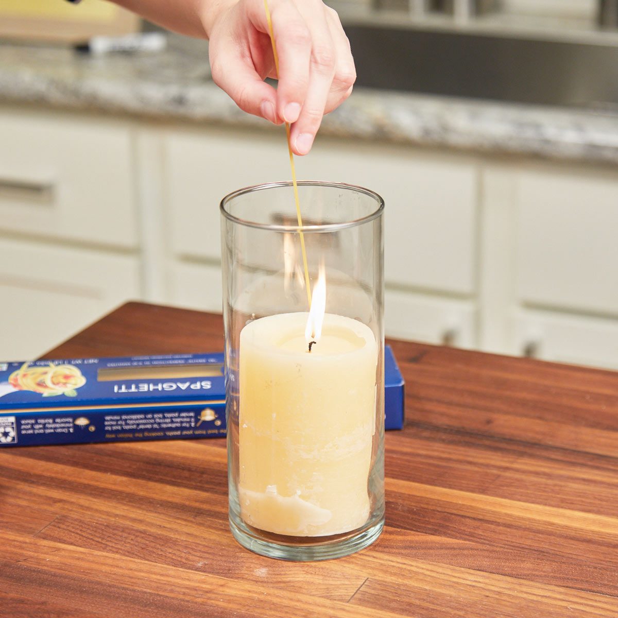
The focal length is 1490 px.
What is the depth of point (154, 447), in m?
0.983
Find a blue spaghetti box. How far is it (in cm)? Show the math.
Position in the image: (393, 392)
Endpoints: (389, 345), (395, 428)
Apparent size = √((395 − 389)² + (428 − 345)²) = 83 px
Real size ≈ 5.5 cm
Distance from the camera = focal length × real size ÷ apparent size = 1490 × 5.5 ÷ 83 = 98.7 cm
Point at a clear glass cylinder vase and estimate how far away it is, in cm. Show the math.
Position in the image: (304, 367)
Endpoints: (304, 182), (307, 559)
Apparent size = √((307 − 304)² + (559 − 182)²) = 377 px
Real size ≈ 21.4 cm
Distance from the camera = focal length × real size ÷ apparent size = 1490 × 21.4 ÷ 377 = 84.6 cm
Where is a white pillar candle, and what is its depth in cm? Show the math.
Position in the image: (305, 424)
Endpoints: (303, 535), (312, 306)
Apparent size = √((312 − 303)² + (535 − 306)²) = 229 px
Real size ≈ 13.0 cm
Distance from the camera = focal length × real size ÷ apparent size = 1490 × 13.0 ÷ 229 = 84.6 cm
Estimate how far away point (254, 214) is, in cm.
86.5
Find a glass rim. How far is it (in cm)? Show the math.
Position in the image: (304, 227)
Endpoints: (219, 207), (383, 207)
Apparent size = 383 − 219 = 164 px
Real size ≈ 9.1 cm
Distance from the camera = focal length × real size ÷ apparent size = 1490 × 9.1 ÷ 164 = 82.7 cm
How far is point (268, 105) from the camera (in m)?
0.904
